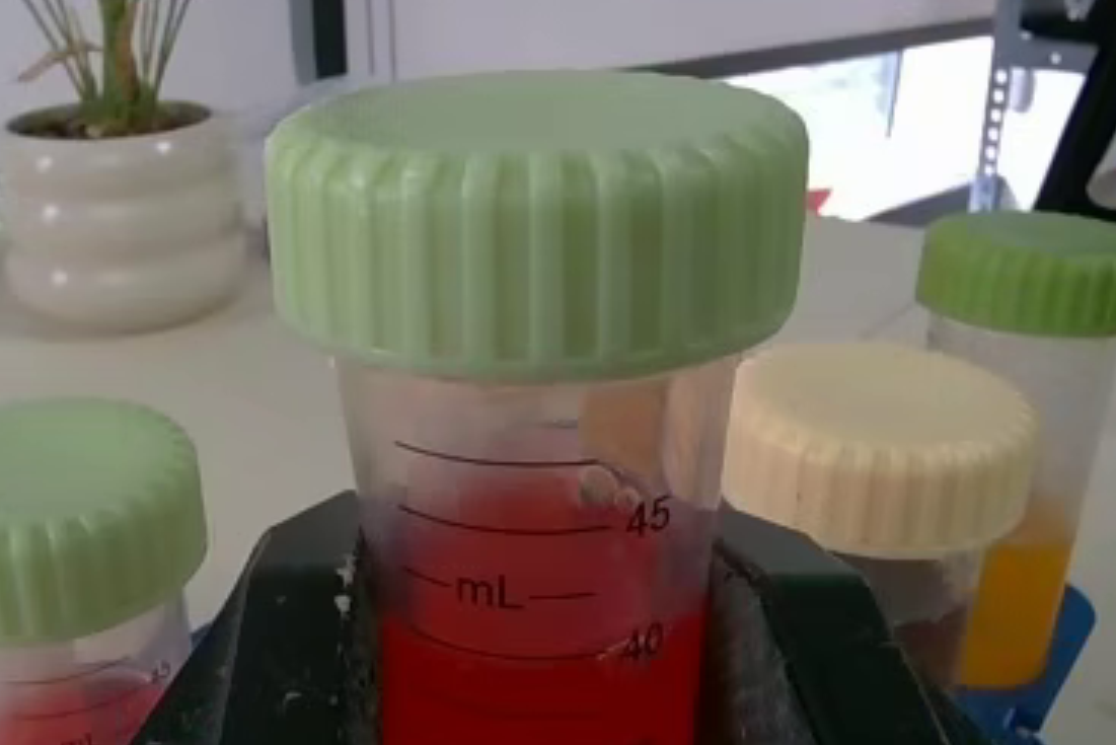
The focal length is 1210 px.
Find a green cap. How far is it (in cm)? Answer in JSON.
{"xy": [518, 226], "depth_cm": 6.1}
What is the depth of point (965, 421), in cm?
12.9
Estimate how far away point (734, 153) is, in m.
0.064
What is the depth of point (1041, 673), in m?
0.200
